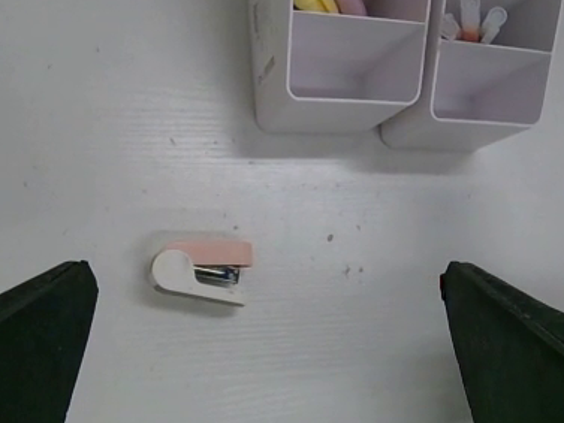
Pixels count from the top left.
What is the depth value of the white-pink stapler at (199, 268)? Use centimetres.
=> 37.0 centimetres
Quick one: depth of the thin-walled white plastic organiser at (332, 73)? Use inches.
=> 17.1 inches
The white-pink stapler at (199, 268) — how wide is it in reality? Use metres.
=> 0.036 metres
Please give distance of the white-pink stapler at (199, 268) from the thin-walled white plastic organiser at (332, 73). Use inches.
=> 6.9 inches
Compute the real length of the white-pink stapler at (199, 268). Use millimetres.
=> 56 millimetres
